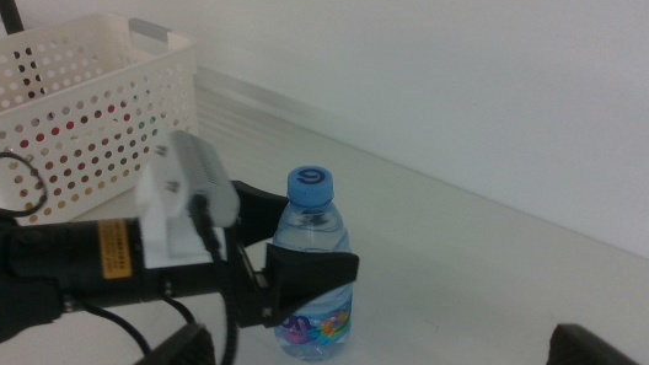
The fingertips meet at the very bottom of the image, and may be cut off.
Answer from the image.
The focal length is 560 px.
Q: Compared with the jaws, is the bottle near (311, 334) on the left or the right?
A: Looks like left.
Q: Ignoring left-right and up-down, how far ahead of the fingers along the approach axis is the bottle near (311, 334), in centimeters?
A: The bottle near (311, 334) is 26.0 cm ahead.
